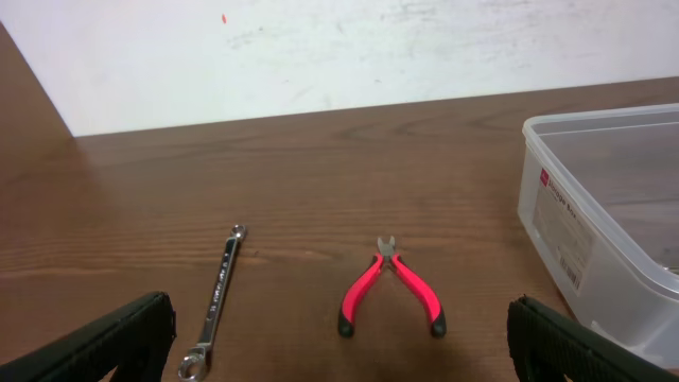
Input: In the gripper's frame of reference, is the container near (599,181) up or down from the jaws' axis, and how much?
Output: For the arm to point straight at the container near (599,181), its up/down shift in the tool frame is 3 inches down.
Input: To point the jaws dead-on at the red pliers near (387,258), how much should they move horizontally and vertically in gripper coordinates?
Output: You'd move 2 inches to the right and 5 inches down.
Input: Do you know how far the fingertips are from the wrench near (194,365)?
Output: I estimate 8 inches.
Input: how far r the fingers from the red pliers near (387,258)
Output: About 9 inches.
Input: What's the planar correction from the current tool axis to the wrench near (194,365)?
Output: The in-plane displacement from the gripper axis to the wrench near (194,365) amounts to 4 inches to the left and 6 inches down.
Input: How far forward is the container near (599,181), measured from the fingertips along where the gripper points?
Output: 9 inches.
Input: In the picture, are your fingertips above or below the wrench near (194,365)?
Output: In the picture, the fingertips are above the wrench near (194,365).
